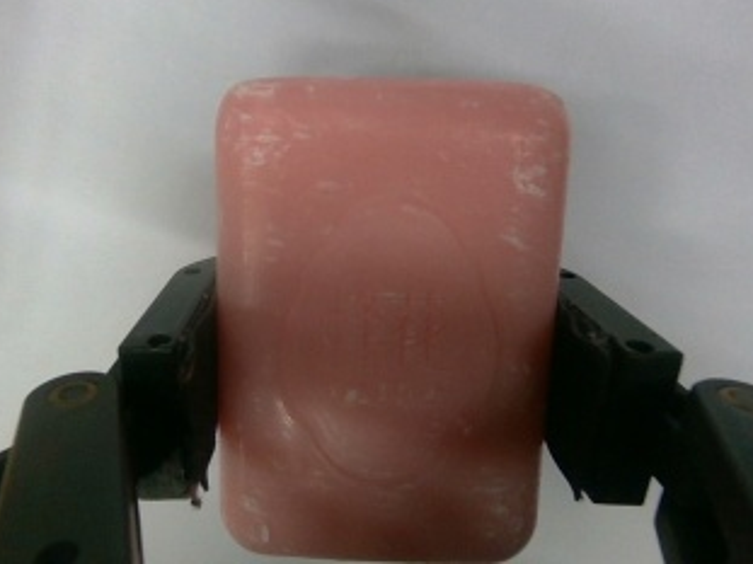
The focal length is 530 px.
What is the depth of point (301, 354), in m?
0.070
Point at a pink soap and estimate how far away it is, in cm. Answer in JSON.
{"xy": [388, 311], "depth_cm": 6.9}
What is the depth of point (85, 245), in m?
0.135
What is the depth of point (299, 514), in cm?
7.4
